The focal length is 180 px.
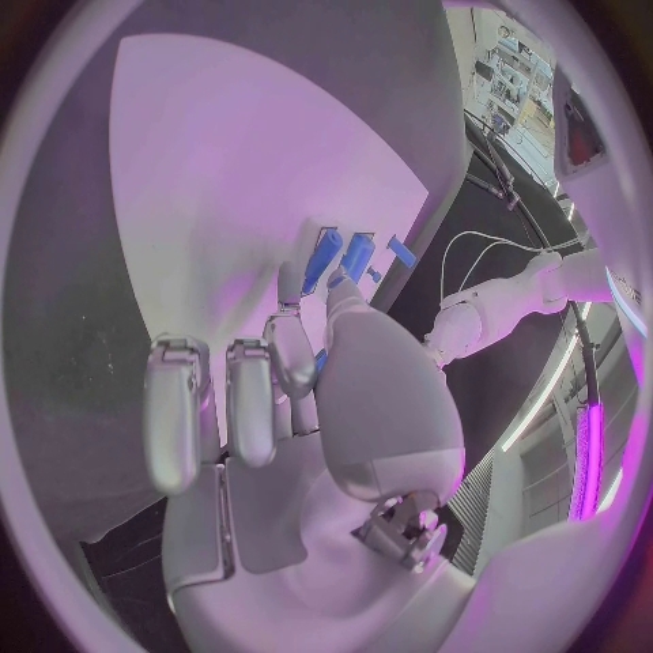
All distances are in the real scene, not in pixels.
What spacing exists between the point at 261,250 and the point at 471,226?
770mm

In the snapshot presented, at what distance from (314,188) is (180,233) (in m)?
0.085

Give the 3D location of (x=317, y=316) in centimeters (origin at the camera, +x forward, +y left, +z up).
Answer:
(23.8, 0.3, 0.9)

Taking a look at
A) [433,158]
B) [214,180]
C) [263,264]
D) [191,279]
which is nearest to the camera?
[214,180]

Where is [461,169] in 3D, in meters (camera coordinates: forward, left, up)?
(0.362, -0.409, 0.361)

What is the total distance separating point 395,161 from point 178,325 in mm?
219

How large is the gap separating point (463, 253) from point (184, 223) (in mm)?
807

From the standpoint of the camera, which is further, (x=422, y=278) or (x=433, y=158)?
(x=422, y=278)

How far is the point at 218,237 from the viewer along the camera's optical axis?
0.276 ft

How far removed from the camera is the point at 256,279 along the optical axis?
0.406 ft

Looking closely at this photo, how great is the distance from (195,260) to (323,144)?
0.092 metres

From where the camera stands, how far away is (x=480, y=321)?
29.5cm

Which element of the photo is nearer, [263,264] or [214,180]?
[214,180]

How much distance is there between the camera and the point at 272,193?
0.092 meters

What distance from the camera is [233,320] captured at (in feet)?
0.429

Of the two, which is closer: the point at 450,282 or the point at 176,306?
the point at 176,306

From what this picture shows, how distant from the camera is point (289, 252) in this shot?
131 millimetres

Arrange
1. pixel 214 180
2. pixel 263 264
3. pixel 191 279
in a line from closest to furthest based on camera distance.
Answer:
pixel 214 180
pixel 191 279
pixel 263 264

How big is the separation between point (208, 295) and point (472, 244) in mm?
810

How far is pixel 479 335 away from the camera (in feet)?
0.985

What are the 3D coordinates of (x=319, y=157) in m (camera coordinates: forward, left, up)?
(0.096, 0.001, 0.084)

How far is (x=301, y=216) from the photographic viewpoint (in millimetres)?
118

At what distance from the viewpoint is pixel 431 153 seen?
0.631 feet
